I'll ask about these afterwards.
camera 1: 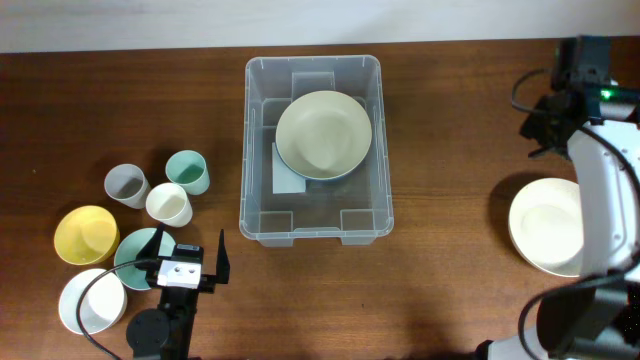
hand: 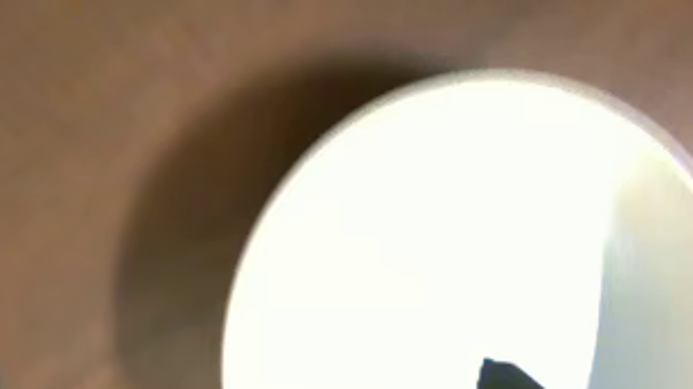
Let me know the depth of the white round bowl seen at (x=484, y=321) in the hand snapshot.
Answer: I'd say 33.2 cm.
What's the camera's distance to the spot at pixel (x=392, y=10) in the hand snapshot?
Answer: Around 31.8 cm.
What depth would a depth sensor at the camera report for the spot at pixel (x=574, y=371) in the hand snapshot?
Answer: About 34.4 cm.
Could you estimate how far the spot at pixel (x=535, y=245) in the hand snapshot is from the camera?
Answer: It's about 33.7 cm away.
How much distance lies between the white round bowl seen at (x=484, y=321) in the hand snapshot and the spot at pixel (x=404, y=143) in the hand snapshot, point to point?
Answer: 8.2 cm or so.
